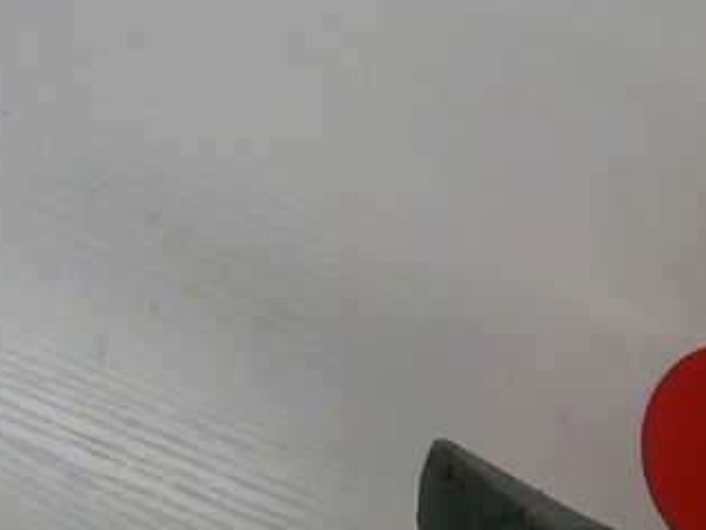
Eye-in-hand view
what depth is point [292, 297] at
Use centimeters. Answer in JSON. -> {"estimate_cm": 29.9}
How far from point [1, 261] is point [364, 208]? Use centimeters. Answer in JSON. -> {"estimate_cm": 11.5}
Give me the range from the camera to point [399, 183]. Use centimeters. Answer in JSON. -> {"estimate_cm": 32.0}
is the camera less than 20cm away from point [364, 208]
Answer in JSON. -> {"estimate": false}
Along the viewing direction, how far away is point [1, 261]? Use centimeters. Answer in JSON. -> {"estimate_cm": 27.8}
For this image, determine the depth of point [404, 453]. Use centimeters. Answer in JSON. -> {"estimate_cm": 29.3}
